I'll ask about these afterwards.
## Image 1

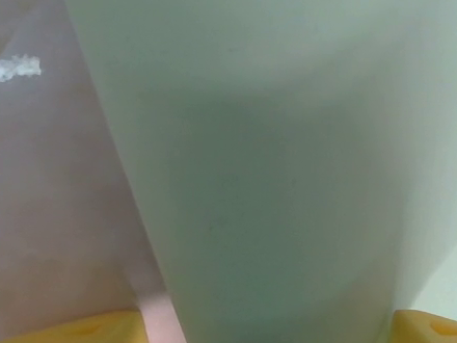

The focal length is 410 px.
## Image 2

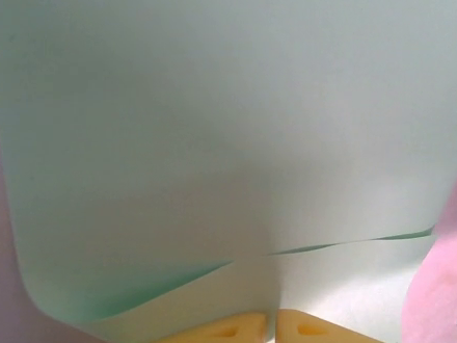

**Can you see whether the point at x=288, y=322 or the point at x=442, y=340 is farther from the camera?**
The point at x=442, y=340.

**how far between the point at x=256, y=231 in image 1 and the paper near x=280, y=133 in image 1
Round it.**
About 1 inch.

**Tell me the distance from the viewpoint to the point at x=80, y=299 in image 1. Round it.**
About 3 inches.

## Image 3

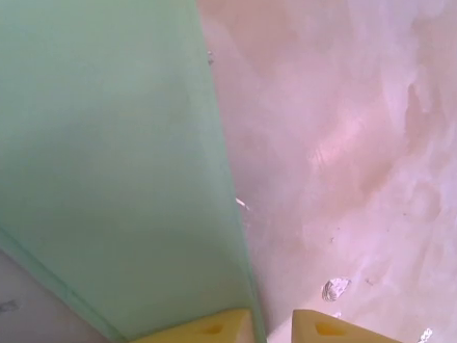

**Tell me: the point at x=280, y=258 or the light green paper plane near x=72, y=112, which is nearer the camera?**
The light green paper plane near x=72, y=112.

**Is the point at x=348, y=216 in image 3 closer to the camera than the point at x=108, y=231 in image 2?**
No.

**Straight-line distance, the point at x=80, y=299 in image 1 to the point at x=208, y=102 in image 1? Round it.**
About 2 inches.

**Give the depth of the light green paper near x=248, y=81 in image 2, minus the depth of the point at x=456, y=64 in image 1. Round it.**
-1 inch.

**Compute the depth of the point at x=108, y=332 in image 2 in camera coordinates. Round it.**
About 3 inches.

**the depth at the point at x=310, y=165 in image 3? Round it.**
About 4 inches.

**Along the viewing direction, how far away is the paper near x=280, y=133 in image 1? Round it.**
About 3 inches.

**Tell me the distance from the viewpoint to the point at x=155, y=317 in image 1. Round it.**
About 4 inches.

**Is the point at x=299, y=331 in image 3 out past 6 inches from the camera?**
No.

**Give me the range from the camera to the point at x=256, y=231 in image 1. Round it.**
About 4 inches.

